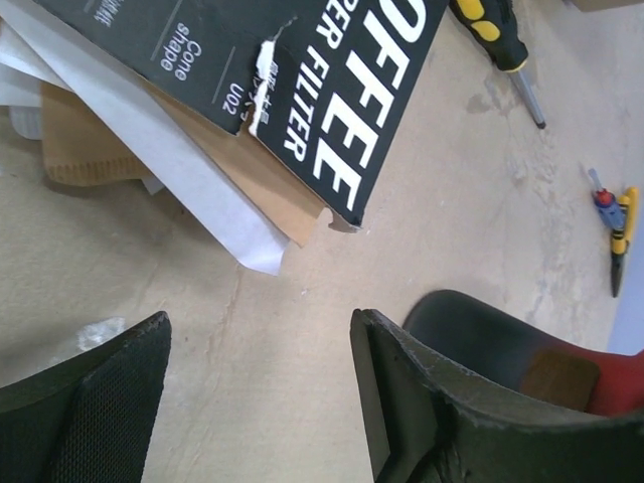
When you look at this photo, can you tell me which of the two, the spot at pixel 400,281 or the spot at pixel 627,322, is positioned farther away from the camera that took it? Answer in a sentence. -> Comparing the spot at pixel 400,281 with the spot at pixel 627,322, the object at greater depth is the spot at pixel 627,322.
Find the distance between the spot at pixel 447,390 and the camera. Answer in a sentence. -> The photo places the spot at pixel 447,390 at a depth of 80 millimeters.
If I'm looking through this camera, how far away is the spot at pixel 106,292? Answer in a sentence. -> The estimated depth of the spot at pixel 106,292 from the camera is 149 millimeters.
